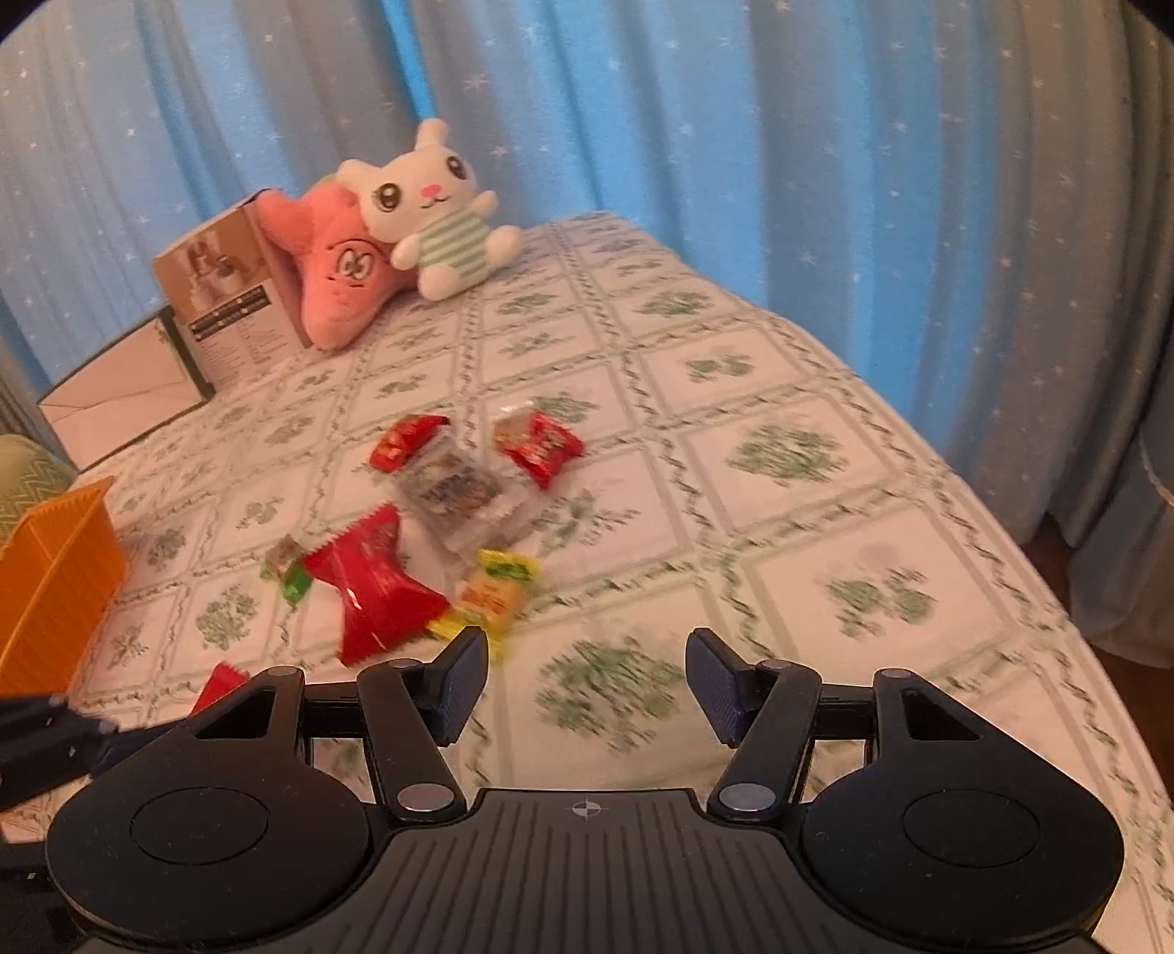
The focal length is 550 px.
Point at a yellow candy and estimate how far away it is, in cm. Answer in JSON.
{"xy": [492, 595], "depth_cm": 20.9}
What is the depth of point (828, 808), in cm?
5.2
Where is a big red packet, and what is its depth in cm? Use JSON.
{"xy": [375, 588], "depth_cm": 20.6}
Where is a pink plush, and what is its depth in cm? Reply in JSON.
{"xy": [345, 272], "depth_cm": 47.6}
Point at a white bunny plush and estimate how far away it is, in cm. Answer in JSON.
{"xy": [434, 213], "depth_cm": 44.4}
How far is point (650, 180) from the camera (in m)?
0.655
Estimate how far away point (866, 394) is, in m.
0.256
